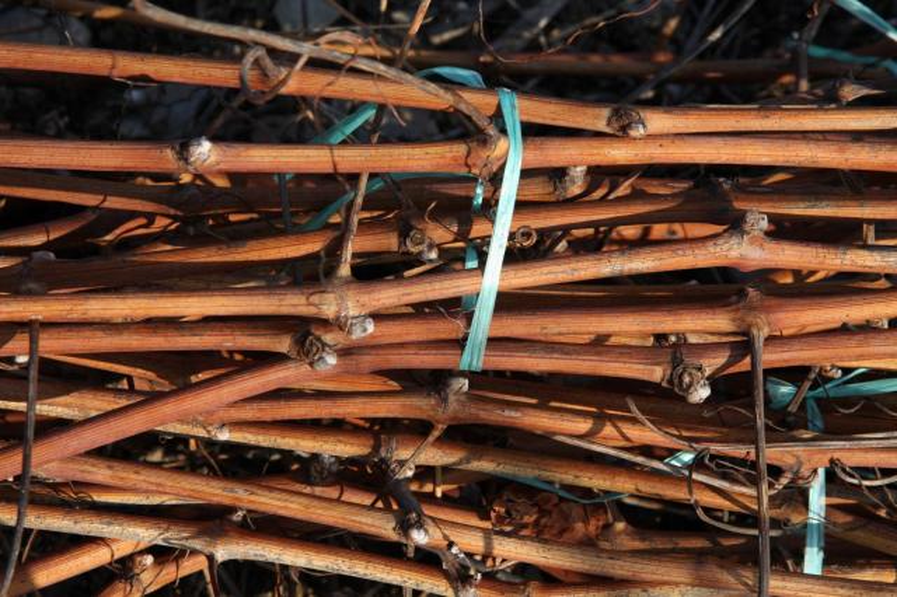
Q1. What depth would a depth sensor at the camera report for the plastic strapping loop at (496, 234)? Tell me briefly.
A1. The camera is separated from the plastic strapping loop at (496, 234) by 52.1 cm.

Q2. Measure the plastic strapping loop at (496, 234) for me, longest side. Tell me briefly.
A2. The estimated length of the plastic strapping loop at (496, 234) is 9.0 cm.

